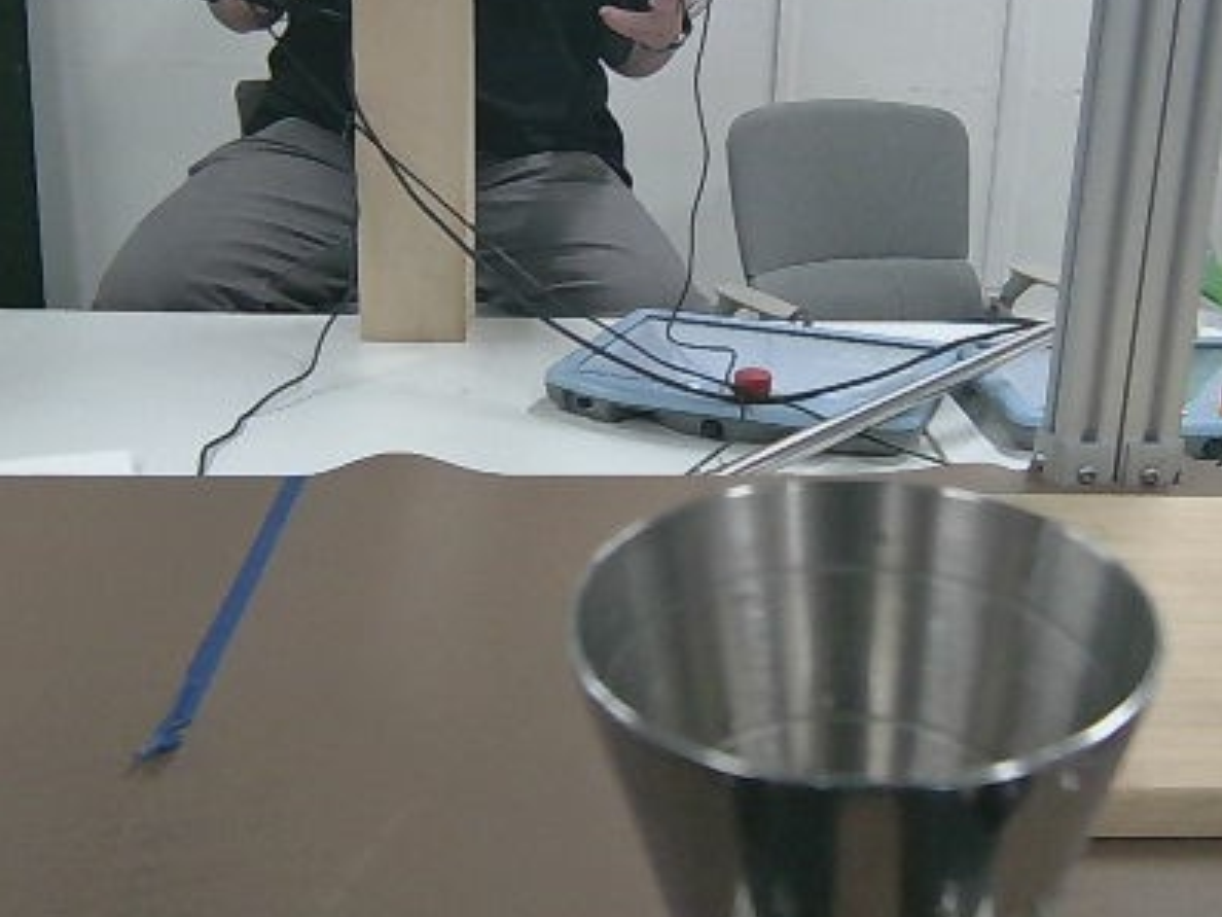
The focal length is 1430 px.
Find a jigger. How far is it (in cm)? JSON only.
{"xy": [868, 693], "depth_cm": 21.1}
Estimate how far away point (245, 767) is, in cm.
45.4
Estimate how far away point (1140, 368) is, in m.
0.692
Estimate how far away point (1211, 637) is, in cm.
52.9
